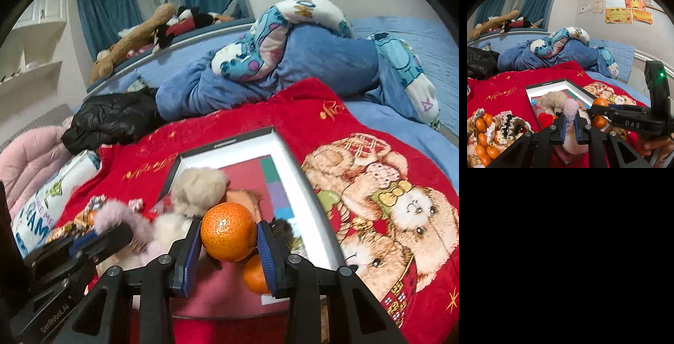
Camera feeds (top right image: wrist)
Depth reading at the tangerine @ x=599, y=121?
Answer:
18.9 centimeters from the camera.
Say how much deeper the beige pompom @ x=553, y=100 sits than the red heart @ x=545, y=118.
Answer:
By about 6.1 centimeters.
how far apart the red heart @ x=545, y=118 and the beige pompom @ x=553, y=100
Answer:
Estimated: 6.7 centimeters.
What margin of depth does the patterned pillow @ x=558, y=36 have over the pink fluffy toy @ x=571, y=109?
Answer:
Looks like 49.7 centimeters.
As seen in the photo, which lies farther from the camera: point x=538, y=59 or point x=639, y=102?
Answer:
It would be point x=538, y=59.
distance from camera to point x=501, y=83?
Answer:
The camera is 36.6 centimeters from point x=501, y=83.
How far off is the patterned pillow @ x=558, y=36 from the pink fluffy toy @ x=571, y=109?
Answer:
It comes to 66.5 centimeters.
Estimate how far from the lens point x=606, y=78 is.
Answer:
63.1 centimeters from the camera.
